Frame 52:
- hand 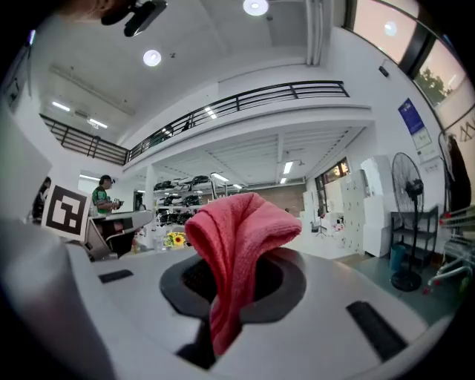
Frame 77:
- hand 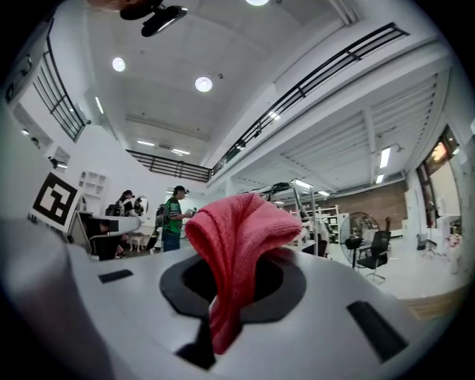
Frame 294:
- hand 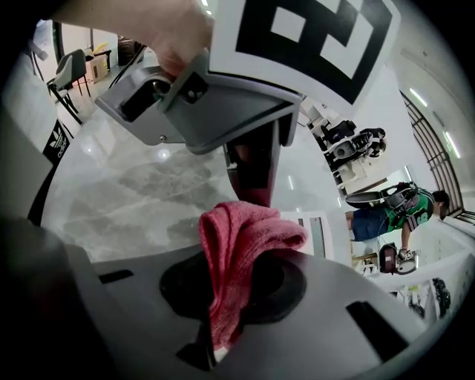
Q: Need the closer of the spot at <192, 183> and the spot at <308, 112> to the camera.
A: The spot at <192, 183>.
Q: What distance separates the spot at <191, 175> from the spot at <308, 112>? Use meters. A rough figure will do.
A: About 3.9 m.
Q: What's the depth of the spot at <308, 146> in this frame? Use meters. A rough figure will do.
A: About 0.3 m.
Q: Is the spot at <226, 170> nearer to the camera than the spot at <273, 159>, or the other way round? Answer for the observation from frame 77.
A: The spot at <273, 159>.
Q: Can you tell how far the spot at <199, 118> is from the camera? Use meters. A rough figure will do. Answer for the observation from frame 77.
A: About 4.9 m.
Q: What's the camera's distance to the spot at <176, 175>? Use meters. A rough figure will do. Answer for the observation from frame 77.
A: About 5.0 m.
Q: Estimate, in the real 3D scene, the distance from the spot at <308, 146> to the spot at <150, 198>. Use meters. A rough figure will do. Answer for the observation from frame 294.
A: About 0.4 m.
